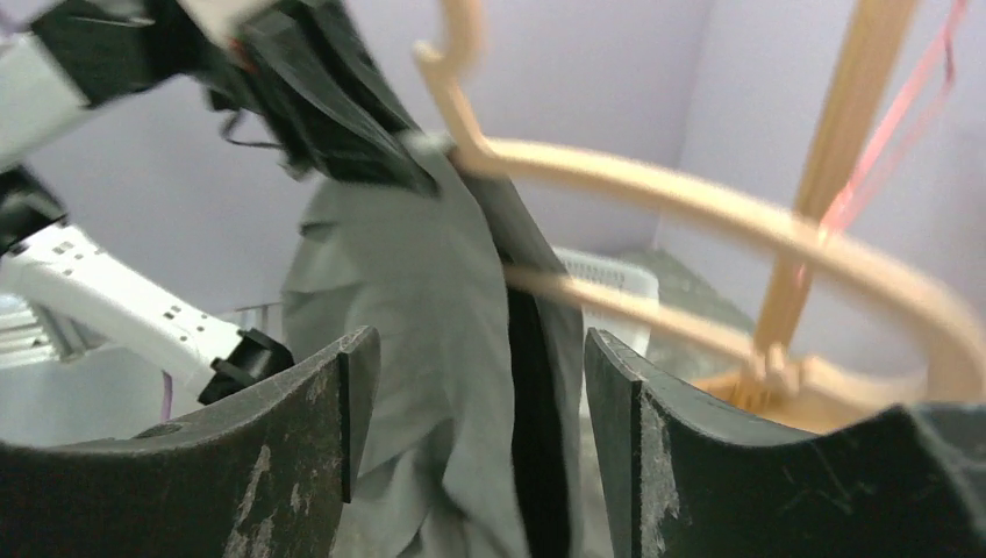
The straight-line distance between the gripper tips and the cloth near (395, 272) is 202 mm.
